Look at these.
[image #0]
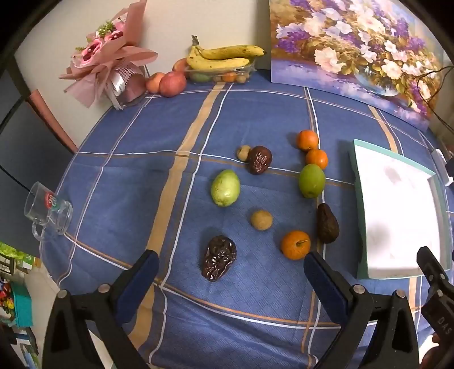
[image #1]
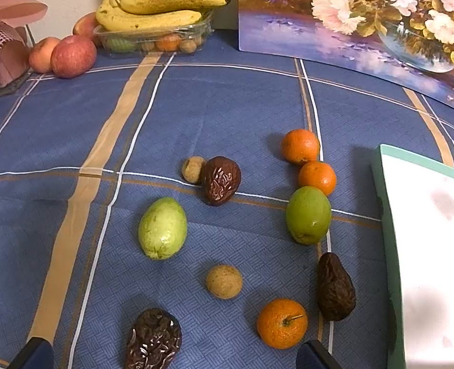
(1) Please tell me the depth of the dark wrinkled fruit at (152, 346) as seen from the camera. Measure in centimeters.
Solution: The camera is 16.3cm from the dark wrinkled fruit at (152, 346).
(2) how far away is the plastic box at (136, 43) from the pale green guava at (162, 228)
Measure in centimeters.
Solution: Around 36.3cm, point to point.
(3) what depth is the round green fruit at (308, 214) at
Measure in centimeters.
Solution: 22.5cm or so.
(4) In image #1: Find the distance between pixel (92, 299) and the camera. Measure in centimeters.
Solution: Close to 20.2cm.
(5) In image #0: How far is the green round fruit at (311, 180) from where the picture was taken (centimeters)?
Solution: About 21.0cm from the camera.
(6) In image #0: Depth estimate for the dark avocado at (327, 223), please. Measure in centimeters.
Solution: Maybe 18.7cm.
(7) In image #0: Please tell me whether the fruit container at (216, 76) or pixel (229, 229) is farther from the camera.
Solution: The fruit container at (216, 76), I'd say.
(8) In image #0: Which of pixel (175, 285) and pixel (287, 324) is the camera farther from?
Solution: Pixel (175, 285) is more distant.
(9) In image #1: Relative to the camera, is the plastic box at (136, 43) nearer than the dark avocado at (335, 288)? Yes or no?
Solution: no
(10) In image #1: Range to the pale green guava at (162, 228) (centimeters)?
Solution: The camera is 21.0cm from the pale green guava at (162, 228).
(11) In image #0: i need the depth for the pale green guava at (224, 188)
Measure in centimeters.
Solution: 21.9cm from the camera.
